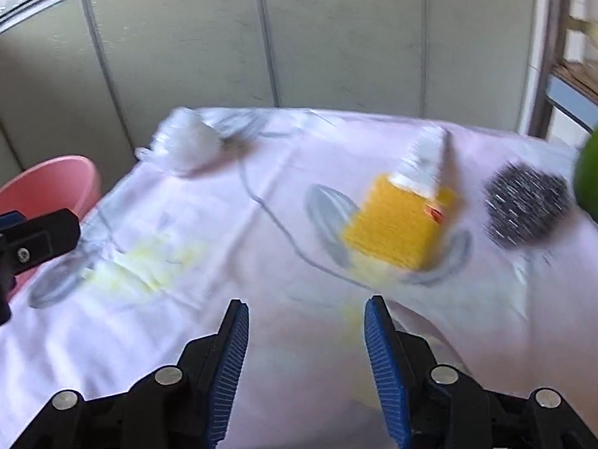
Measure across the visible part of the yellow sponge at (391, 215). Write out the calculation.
Real size ≈ 5.8 cm
Opposite edges: (363, 204), (441, 234)
Apparent size = √((441 - 363)² + (234 - 204)²) = 84 px
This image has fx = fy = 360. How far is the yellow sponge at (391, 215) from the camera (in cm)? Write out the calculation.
Depth = focal length × real size / apparent size = 360 × 5.8 / 84 = 24.9 cm
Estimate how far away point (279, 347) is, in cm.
19.0
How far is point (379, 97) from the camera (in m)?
0.89
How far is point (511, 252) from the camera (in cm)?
21.7
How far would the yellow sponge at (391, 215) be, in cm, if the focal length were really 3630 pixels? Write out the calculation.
Depth = focal length × real size / apparent size = 3630 × 5.8 / 84 = 250.6 cm
